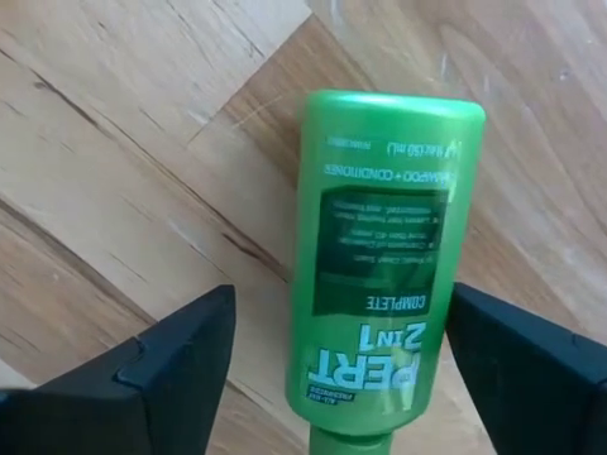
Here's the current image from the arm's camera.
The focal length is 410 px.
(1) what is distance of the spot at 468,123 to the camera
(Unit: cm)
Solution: Estimated at 8.2cm.
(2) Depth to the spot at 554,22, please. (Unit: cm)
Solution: Roughly 9.5cm.
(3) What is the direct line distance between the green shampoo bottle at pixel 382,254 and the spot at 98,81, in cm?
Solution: The distance is about 7.9cm.
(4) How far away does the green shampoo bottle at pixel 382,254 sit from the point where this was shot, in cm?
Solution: 8.5cm from the camera.
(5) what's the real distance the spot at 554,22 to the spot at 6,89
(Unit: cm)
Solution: About 13.3cm apart.
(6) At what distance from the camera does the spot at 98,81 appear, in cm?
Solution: 9.9cm or so.
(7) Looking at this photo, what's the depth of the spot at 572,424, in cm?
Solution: Roughly 6.2cm.
